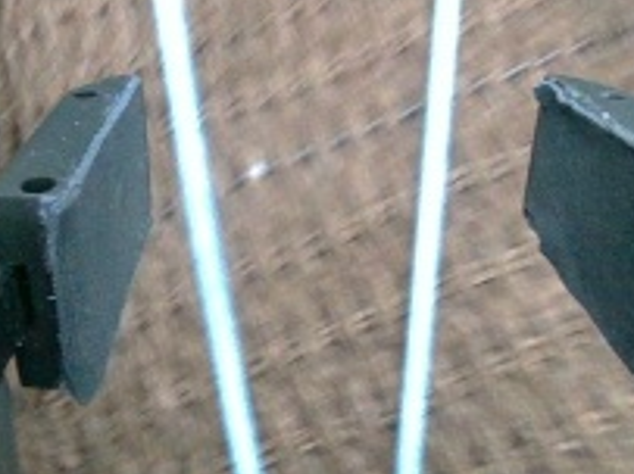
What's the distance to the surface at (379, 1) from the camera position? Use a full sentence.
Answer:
From where the picture was taken, the surface at (379, 1) is about 21.7 cm away.
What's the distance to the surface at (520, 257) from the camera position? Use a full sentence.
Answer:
From where the picture was taken, the surface at (520, 257) is about 19.8 cm away.
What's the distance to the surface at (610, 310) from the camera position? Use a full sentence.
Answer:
From where the picture was taken, the surface at (610, 310) is about 9.5 cm away.
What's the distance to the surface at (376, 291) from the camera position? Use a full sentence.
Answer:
From where the picture was taken, the surface at (376, 291) is about 19.6 cm away.
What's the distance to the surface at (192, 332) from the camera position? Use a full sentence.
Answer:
From where the picture was taken, the surface at (192, 332) is about 19.4 cm away.
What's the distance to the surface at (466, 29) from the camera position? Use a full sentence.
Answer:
From where the picture was taken, the surface at (466, 29) is about 21.4 cm away.
